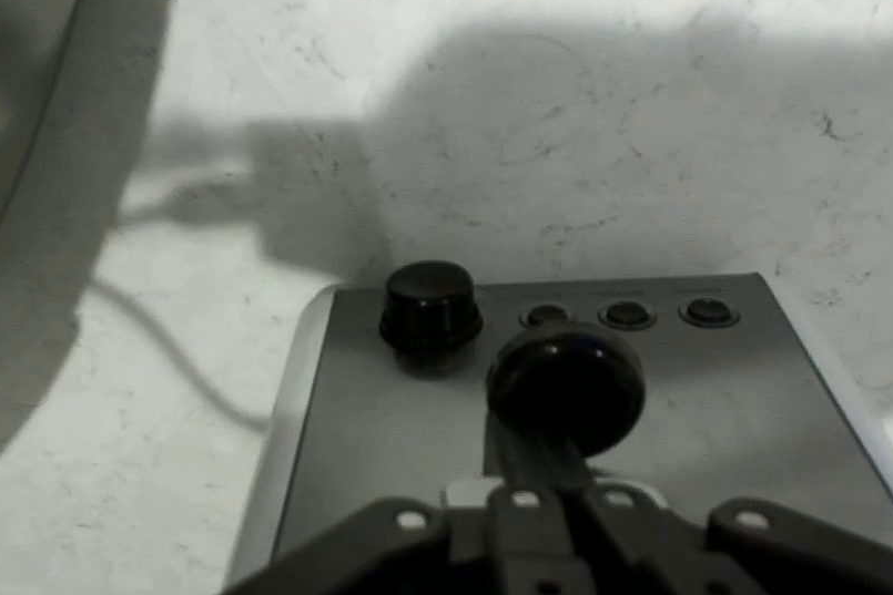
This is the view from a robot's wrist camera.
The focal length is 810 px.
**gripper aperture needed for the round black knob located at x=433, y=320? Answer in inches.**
1.0 inches.

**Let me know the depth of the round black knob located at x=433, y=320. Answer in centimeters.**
22.0 centimeters.

